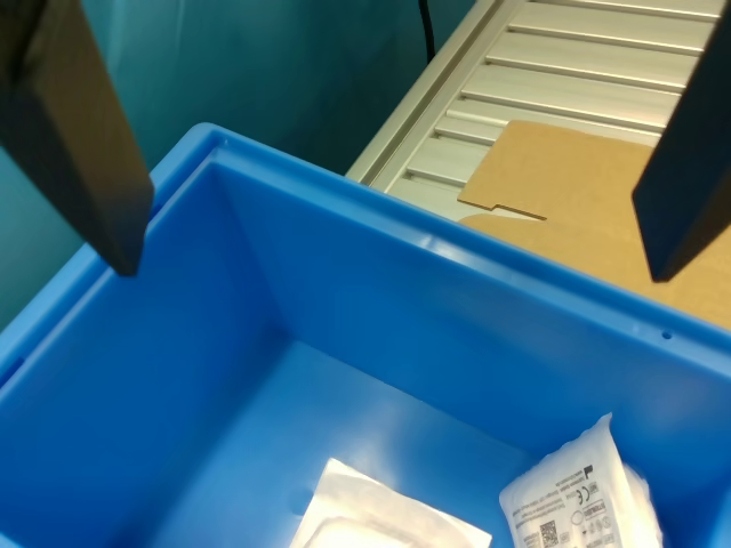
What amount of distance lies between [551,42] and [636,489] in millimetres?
342

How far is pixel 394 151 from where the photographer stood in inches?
18.16

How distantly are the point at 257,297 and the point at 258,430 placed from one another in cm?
6.6

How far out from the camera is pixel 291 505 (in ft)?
1.04

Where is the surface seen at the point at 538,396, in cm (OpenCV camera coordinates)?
(6.5, 4.7, 26.9)

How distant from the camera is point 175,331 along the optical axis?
287 millimetres

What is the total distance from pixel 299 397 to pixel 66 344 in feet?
0.45

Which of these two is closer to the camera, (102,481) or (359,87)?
(102,481)

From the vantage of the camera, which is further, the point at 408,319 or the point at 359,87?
the point at 359,87

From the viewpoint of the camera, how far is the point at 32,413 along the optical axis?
0.766 ft

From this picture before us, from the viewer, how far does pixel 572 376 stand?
243 millimetres

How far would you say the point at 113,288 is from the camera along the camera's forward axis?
0.24 meters

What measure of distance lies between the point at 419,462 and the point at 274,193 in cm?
14.5

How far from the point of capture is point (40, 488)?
25.1 centimetres

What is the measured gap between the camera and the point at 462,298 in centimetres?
24.1

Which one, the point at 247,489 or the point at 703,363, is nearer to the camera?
the point at 703,363

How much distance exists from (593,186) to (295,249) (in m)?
0.21

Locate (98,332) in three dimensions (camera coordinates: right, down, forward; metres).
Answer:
(-0.093, 0.021, 0.247)

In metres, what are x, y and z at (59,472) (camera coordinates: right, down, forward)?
(-0.111, 0.072, 0.257)

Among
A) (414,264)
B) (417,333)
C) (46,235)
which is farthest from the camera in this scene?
(46,235)

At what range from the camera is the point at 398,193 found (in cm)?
43.8

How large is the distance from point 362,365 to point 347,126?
0.37m

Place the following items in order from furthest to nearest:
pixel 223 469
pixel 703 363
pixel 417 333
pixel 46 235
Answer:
pixel 46 235
pixel 223 469
pixel 417 333
pixel 703 363
